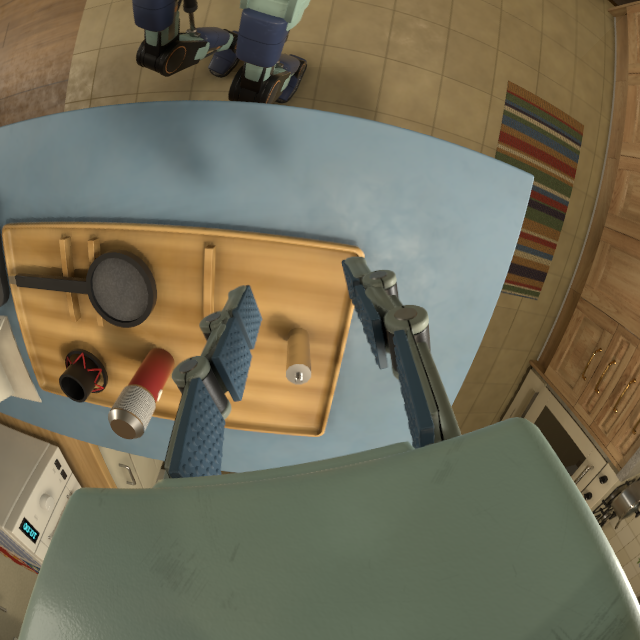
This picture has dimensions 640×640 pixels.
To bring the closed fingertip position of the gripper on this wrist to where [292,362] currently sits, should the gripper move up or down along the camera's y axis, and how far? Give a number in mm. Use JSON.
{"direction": "down", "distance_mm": 53}

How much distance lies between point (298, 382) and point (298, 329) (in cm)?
8.8

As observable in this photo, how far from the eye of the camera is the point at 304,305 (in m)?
0.39

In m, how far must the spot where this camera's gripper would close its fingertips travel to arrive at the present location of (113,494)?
0.13

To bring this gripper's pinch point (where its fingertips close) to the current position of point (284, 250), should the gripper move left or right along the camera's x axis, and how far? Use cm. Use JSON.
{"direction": "left", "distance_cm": 3.0}

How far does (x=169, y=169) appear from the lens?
31.1cm

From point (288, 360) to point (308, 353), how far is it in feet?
0.09

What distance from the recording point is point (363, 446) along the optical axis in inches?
20.92

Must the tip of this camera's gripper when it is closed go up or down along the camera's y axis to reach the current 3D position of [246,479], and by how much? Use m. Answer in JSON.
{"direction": "down", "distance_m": 0.037}

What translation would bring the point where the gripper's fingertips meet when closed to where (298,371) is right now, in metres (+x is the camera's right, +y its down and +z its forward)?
(-0.013, 0.062, 0.171)

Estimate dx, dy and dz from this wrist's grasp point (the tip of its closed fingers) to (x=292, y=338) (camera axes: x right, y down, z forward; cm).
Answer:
(-2.3, 3.0, 21.7)

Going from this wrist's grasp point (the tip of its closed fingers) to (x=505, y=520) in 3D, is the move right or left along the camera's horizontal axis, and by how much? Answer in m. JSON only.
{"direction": "right", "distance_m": 0.033}

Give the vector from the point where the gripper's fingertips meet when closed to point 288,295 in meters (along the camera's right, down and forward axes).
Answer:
(-0.028, -0.022, 0.217)

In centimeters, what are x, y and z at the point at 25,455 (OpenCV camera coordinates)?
(-73.9, 34.0, 51.7)

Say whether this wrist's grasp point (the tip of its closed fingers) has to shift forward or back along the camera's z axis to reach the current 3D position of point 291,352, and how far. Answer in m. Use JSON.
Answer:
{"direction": "forward", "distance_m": 0.190}

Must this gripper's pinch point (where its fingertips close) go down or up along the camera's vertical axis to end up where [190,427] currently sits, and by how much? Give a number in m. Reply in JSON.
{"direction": "down", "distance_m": 0.040}

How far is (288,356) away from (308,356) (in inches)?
0.88

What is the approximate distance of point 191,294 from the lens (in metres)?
0.38

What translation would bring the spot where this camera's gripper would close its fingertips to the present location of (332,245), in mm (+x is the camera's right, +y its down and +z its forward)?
(24, -74, 178)

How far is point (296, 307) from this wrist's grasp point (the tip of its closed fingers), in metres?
0.23
